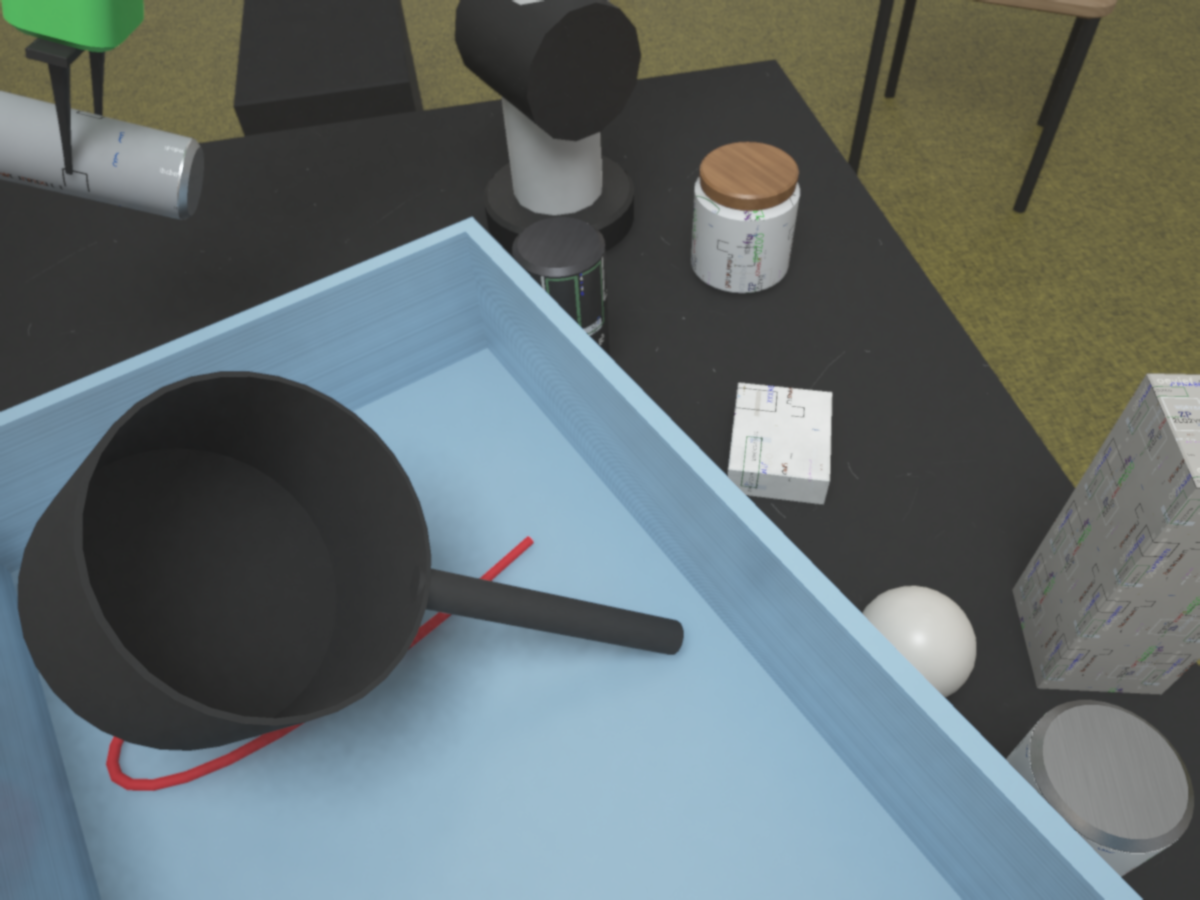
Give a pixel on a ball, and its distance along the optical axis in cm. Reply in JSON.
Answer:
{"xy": [927, 634], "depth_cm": 48.9}

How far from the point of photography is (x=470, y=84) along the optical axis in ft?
8.02

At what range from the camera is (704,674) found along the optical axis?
1.790 ft

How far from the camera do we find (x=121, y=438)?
0.43 metres

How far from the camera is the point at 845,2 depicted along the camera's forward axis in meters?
2.67

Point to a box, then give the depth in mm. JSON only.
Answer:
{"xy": [1124, 556], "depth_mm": 438}

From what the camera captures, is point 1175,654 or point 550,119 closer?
point 1175,654

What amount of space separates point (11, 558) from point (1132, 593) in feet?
2.25

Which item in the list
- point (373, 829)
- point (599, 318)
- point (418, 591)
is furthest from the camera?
point (599, 318)

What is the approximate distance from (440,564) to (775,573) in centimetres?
24.1

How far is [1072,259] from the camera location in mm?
1884

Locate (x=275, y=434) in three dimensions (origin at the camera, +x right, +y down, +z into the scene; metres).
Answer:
(-0.179, -0.009, 0.491)

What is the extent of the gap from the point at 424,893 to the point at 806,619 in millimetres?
249

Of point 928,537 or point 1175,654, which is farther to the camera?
point 928,537

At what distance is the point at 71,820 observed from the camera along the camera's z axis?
0.49 m

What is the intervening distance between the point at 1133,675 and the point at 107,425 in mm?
650

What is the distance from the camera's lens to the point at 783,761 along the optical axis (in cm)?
51.0

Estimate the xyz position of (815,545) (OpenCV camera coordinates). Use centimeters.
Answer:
(14.6, 6.5, 60.5)

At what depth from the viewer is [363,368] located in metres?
0.67
